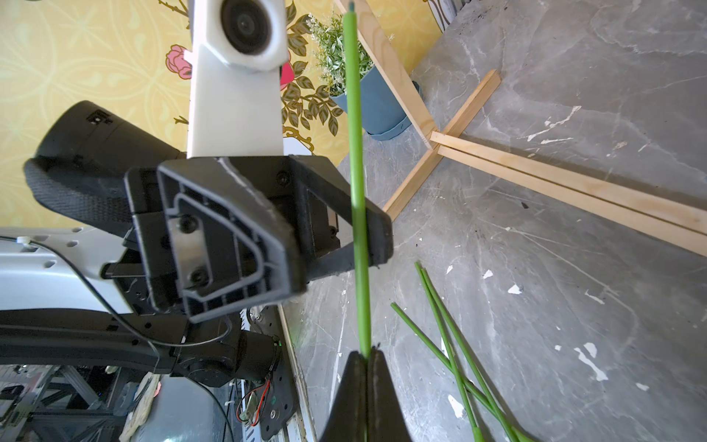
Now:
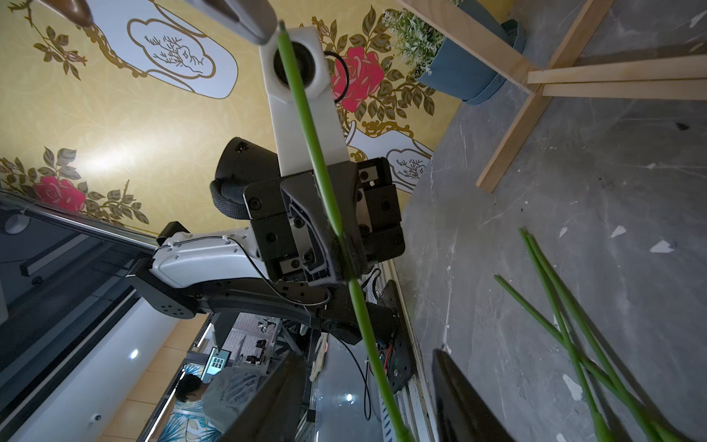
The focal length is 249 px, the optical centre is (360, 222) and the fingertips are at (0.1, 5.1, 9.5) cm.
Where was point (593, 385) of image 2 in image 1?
[471, 402]
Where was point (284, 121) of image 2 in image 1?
[214, 86]
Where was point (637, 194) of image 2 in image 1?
[499, 248]
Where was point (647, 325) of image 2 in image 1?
[507, 349]
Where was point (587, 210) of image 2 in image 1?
[467, 254]
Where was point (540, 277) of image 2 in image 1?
[431, 307]
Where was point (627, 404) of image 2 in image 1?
[496, 415]
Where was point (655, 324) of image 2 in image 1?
[511, 348]
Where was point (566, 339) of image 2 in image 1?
[452, 363]
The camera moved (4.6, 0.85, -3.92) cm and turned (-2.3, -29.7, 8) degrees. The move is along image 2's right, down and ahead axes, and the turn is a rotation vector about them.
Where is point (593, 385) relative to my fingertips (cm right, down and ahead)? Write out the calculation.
Same point in image 1: (471, 402)
Lens distortion: small
With the camera's turn undone = (471, 402) rotated by (2.3, 29.7, -8) degrees = (735, 447)
Parallax in x = 735 - 593 = 142 px
Pixels from centre = 735 - 360 = 375 px
Depth = (focal length · move right - pixels from centre · move ahead) / parallax = (249 · 4.6 - 375 · (-3.92)) / 142 = (1145.4 - (-1470)) / 142 = 2615.4 / 142 = 18.4 cm
Right of the camera ≈ 17.2 cm
Down from the camera ≈ 11.3 cm
From the fingertips = (right, down, depth) - fingertips = (17.2, 11.3, 18.4) - (0.1, 5.1, 9.5) = (17.1, 6.2, 8.9) cm
Between the fingers? no
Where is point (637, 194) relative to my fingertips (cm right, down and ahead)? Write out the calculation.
Same point in image 1: (499, 248)
Lens distortion: small
With the camera's turn undone = (499, 248) rotated by (2.3, 29.7, -8) degrees = (775, 206)
Parallax in x = 775 - 637 = 138 px
Pixels from centre = 775 - 360 = 415 px
Depth = (focal length · move right - pixels from centre · move ahead) / parallax = (249 · 4.6 - 415 · (-3.92)) / 138 = (1145.4 - (-1626.8)) / 138 = 2772.2 / 138 = 20.1 cm
Right of the camera ≈ 22.4 cm
Down from the camera ≈ -2.1 cm
From the fingertips = (right, down, depth) - fingertips = (22.4, -2.1, 20.1) - (0.1, 5.1, 9.5) = (22.3, -7.2, 10.6) cm
Between the fingers? no
